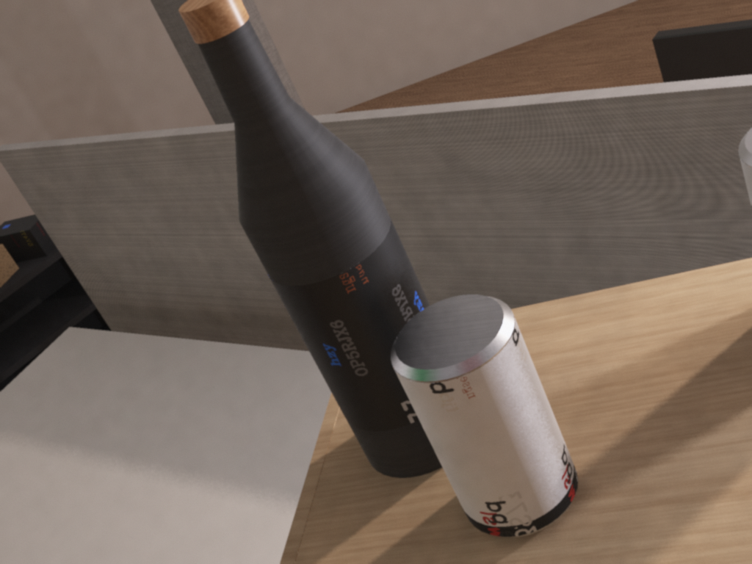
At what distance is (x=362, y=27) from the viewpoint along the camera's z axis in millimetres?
3944

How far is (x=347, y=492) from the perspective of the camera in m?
0.643

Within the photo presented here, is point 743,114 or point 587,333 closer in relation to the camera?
point 587,333

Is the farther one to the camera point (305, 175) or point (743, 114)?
point (743, 114)

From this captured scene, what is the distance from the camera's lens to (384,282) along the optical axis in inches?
22.37

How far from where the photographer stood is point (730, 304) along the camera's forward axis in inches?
25.49

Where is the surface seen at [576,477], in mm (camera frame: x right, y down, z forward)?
(110, 107, 569)

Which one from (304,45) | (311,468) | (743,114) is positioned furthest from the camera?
(304,45)

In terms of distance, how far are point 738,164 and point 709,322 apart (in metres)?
0.386

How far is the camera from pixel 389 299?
1.879 ft

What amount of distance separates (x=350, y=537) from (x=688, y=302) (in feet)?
0.852

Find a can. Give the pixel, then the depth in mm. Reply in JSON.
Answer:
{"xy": [486, 414], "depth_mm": 511}

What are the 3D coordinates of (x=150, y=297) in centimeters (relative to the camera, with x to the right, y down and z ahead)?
(-37.6, 2.6, 173.8)

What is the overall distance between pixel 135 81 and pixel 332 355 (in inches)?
145.62

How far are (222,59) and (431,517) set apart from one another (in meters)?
0.280

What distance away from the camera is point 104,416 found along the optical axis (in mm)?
1521

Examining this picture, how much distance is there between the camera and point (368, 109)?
158.65 inches

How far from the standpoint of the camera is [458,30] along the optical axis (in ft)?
12.939
